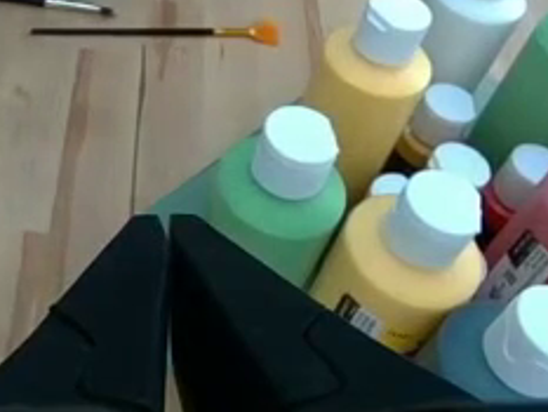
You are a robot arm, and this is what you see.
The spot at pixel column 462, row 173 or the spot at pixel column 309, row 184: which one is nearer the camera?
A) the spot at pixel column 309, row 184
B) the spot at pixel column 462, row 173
A

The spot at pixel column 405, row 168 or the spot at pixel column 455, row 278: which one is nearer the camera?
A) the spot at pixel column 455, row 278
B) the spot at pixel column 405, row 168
A

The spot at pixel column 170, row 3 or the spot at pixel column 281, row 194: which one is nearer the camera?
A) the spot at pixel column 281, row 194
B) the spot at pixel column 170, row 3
A

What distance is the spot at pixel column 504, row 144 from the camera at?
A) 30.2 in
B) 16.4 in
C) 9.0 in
B

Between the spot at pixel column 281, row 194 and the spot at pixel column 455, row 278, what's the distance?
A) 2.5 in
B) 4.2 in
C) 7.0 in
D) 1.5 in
A

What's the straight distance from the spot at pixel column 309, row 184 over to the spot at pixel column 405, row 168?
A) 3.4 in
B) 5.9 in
B

